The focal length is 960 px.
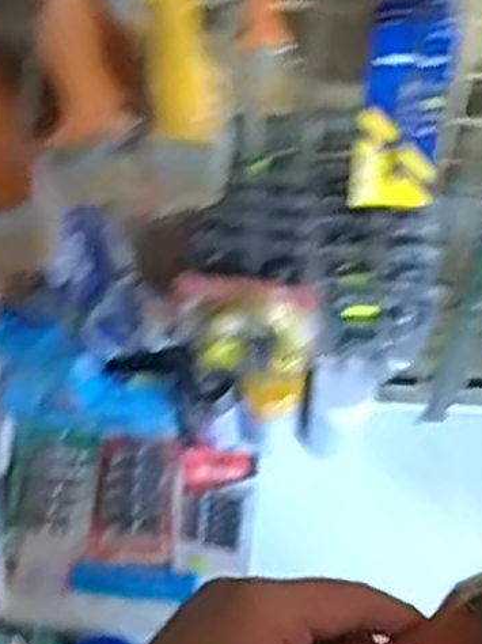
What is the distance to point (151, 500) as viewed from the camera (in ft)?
3.57

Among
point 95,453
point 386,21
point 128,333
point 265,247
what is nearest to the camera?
point 386,21

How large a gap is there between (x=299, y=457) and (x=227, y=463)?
0.08 metres

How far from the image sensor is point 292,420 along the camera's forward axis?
3.605 ft

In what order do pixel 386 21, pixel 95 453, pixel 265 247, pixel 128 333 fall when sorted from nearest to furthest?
1. pixel 386 21
2. pixel 265 247
3. pixel 128 333
4. pixel 95 453

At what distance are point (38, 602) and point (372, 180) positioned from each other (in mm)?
635

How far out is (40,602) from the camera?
1056 millimetres

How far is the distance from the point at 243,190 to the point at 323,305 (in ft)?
0.34

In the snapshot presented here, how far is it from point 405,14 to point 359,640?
14.87 inches

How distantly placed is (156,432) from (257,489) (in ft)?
0.43

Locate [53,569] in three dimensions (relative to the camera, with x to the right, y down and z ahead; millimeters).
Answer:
(-205, 272, 1053)

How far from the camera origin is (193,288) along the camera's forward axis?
0.75 metres

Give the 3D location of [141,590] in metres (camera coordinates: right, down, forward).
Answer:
(-0.108, 0.293, 1.036)

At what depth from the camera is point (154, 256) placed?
779 mm

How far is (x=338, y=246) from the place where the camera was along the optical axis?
74.6 cm

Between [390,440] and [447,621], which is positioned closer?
[447,621]

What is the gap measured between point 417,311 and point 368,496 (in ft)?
1.39

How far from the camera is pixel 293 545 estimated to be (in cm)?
108.7

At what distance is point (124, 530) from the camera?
107.5 centimetres

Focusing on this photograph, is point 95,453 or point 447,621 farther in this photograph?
point 95,453

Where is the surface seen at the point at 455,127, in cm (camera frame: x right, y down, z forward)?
(15.9, -14.3, 71.5)

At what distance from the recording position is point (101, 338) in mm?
878

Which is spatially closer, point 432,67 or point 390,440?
point 432,67
